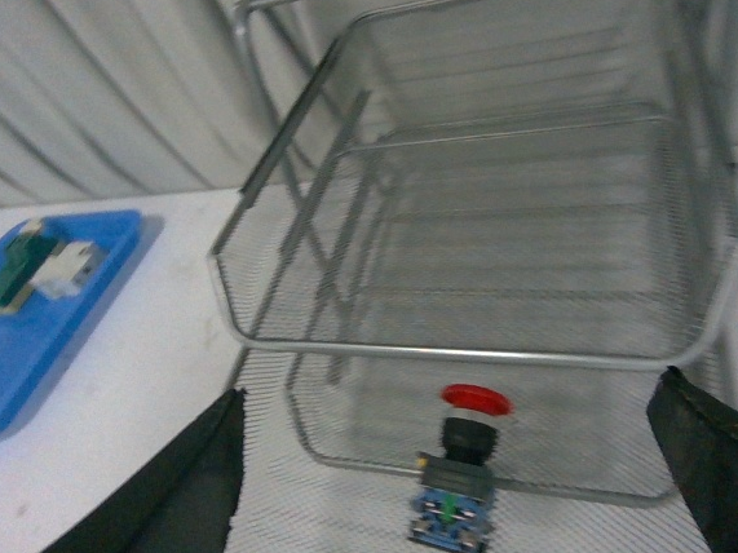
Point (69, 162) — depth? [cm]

About 69.5 cm.

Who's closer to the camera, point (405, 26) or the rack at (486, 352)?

Should be the rack at (486, 352).

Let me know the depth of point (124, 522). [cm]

Maybe 6.6 cm.

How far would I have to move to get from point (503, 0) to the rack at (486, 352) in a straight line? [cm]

Around 30.0 cm.

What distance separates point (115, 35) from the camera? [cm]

Its depth is about 51.1 cm.

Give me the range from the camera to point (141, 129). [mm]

It's about 621 mm away.

